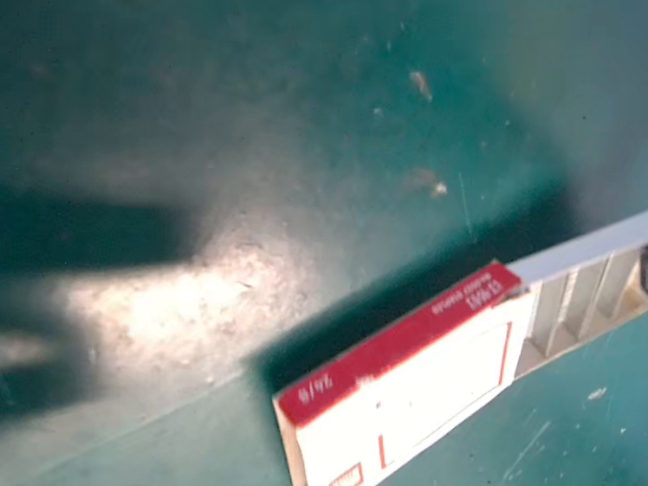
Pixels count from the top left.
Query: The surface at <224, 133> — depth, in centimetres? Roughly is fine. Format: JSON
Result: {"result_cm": 11}
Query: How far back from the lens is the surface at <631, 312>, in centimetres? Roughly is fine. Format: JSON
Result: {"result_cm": 18}
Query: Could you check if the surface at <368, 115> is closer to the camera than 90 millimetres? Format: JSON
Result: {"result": false}
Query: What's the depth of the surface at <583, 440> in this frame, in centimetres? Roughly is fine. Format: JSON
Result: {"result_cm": 25}
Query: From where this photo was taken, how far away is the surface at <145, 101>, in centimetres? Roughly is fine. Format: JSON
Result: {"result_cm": 10}
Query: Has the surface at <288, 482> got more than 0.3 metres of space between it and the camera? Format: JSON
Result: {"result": false}
